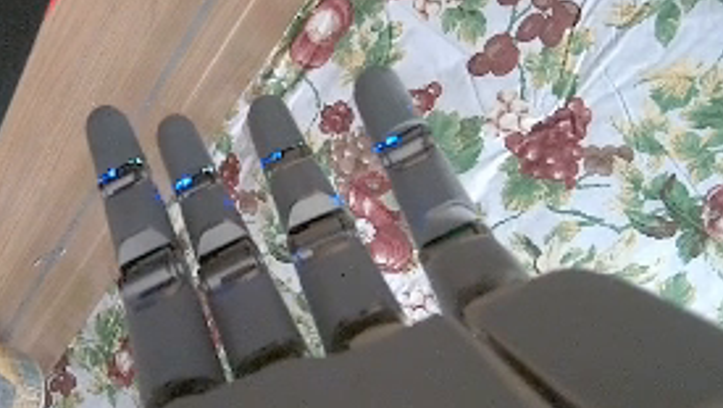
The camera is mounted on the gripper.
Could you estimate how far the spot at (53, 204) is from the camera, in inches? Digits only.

19.9

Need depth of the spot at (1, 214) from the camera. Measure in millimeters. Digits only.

432

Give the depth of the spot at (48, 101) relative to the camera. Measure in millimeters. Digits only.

389

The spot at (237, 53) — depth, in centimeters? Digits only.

68.6

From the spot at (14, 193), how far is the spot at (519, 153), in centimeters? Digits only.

56.5

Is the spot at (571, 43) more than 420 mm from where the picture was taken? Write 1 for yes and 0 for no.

1

